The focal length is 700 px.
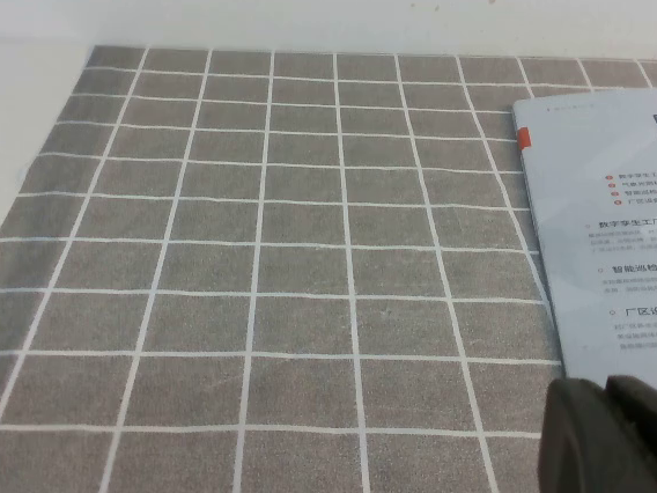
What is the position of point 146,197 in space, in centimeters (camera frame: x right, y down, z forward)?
(-10.8, -2.9, 41.7)

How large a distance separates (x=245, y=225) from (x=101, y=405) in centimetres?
13.9

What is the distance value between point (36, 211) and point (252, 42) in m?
0.259

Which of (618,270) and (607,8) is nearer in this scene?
(618,270)

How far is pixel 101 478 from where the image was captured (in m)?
0.272

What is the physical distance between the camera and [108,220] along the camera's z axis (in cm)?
39.8

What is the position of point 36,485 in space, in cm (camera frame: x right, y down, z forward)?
(-11.2, 9.2, 26.9)

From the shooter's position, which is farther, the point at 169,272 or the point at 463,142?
the point at 463,142

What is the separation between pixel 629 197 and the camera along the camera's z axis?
41.8 centimetres

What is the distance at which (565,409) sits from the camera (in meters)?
0.100

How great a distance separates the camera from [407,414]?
304 millimetres

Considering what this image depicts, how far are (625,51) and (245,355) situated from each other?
1.531ft

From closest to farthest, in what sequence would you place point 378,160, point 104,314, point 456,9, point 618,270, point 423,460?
point 423,460 → point 104,314 → point 618,270 → point 378,160 → point 456,9

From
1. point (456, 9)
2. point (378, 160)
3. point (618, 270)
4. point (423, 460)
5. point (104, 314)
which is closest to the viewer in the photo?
point (423, 460)

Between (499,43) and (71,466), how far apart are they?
0.482 metres

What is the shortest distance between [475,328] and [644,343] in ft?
0.268

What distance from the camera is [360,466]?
282mm

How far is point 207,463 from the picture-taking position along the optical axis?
280 millimetres

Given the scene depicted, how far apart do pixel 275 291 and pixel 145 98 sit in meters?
0.226

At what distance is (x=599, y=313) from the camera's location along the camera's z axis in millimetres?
359

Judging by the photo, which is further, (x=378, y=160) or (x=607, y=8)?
(x=607, y=8)

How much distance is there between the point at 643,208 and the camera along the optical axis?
40.8cm

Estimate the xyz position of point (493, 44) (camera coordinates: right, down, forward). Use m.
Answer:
(0.140, -0.172, 0.600)
